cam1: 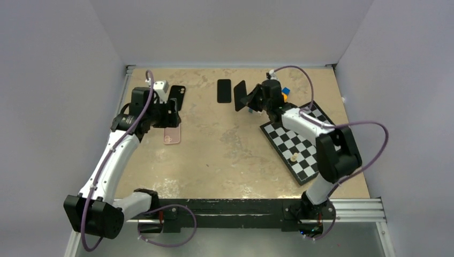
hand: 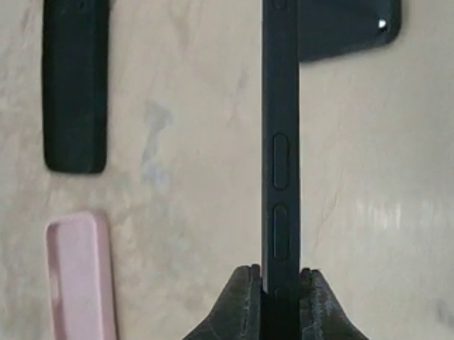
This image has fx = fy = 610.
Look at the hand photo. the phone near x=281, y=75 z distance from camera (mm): 124
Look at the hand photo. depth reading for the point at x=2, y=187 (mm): 585
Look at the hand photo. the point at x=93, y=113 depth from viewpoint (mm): 452
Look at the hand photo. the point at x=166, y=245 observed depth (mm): 403
